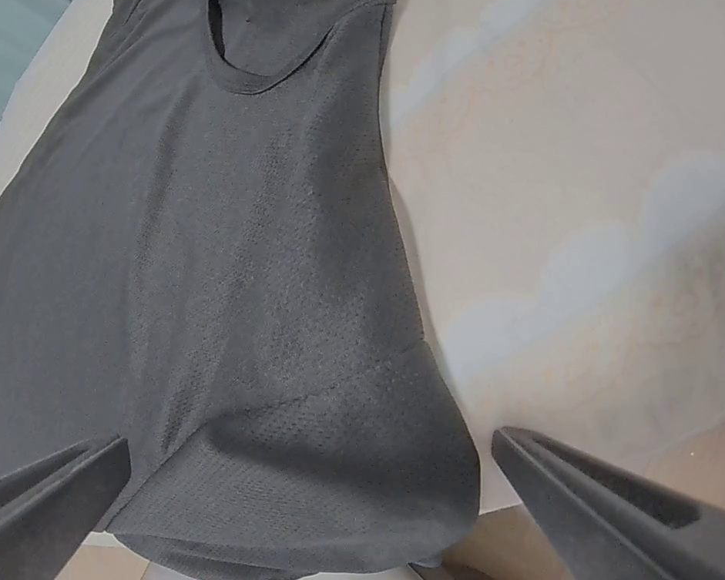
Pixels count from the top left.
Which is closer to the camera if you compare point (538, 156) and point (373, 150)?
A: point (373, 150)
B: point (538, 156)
B: point (538, 156)
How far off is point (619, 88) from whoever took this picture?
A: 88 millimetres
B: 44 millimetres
A: 88 millimetres
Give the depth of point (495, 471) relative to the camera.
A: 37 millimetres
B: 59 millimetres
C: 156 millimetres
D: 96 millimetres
D: 96 millimetres
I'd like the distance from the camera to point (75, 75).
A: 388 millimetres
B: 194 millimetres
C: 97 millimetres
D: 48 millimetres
A: 388 millimetres
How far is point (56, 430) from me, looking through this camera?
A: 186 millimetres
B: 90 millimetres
A: 186 millimetres
